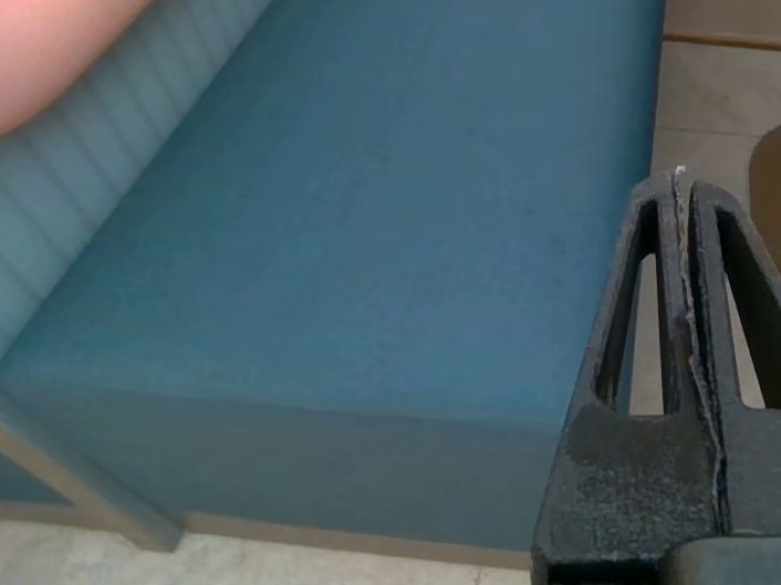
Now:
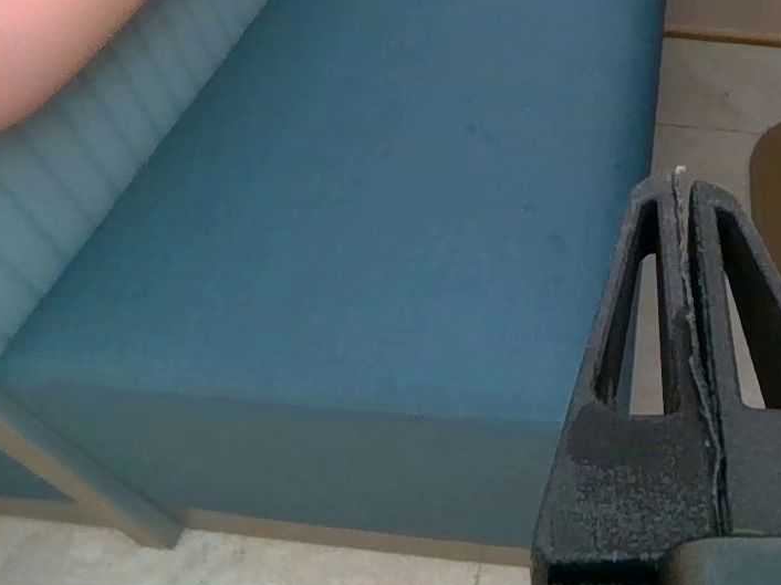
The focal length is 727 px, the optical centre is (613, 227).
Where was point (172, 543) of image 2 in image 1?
[172, 547]
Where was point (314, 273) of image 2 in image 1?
[315, 276]
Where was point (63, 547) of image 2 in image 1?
[63, 551]
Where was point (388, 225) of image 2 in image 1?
[389, 228]
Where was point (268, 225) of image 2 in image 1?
[269, 228]
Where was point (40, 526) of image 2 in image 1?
[40, 530]
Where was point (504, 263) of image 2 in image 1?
[505, 266]
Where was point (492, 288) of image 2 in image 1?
[493, 290]
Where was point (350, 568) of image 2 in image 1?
[350, 572]
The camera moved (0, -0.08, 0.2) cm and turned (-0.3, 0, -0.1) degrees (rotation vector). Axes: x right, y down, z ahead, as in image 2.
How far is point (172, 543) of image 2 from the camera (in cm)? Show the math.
Same point in image 1: (172, 547)
Lens distortion: small
Corrected for the turn = (172, 547) rotated by (0.3, 0, 0.1) degrees = (172, 542)
Shift in y = 542 − 543 = -1 px, too small to triangulate
Depth by eye ≈ 88.9 cm
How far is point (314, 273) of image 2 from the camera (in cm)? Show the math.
Same point in image 1: (315, 276)
Lens distortion: small
Corrected for the turn = (315, 276) rotated by (0.3, 0, 0.1) degrees = (315, 272)
Shift in x = 315 − 314 = 1 px, too small to triangulate
Depth by eye ≈ 62.5 cm
